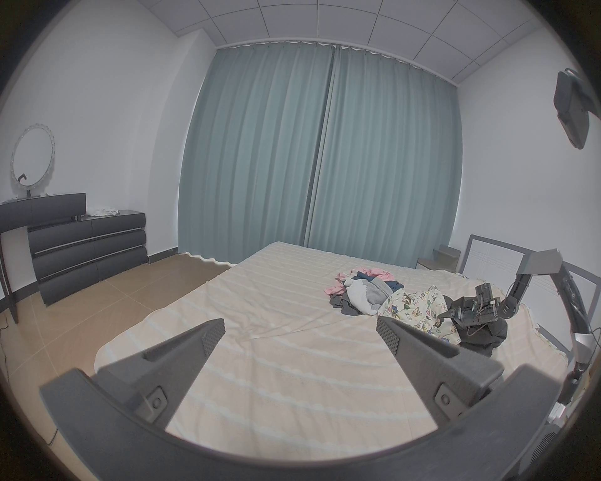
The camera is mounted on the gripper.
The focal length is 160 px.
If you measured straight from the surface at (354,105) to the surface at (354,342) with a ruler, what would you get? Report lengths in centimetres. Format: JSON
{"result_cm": 197}
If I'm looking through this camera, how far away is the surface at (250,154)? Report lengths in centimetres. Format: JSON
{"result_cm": 154}
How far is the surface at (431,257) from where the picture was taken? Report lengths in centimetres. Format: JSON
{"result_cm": 160}
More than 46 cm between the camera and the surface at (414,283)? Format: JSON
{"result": true}
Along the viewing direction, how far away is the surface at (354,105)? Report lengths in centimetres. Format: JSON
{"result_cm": 133}
